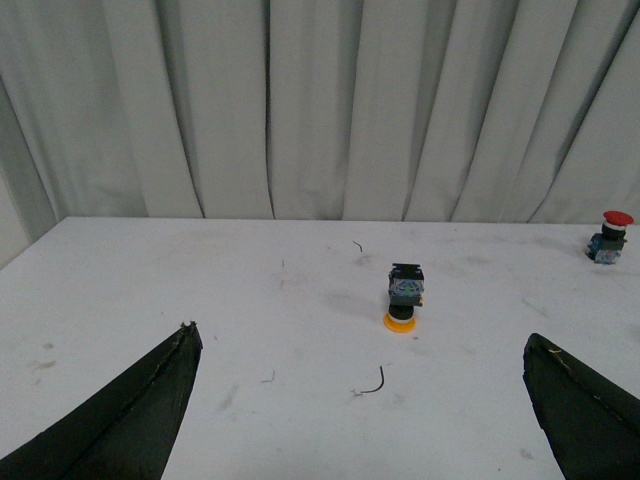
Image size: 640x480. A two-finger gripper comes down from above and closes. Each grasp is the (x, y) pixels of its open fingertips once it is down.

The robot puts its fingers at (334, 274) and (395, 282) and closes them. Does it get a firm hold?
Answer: No

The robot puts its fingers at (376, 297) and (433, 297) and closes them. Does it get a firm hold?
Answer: Yes

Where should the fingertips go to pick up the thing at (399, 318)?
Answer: [[371, 287], [435, 296]]

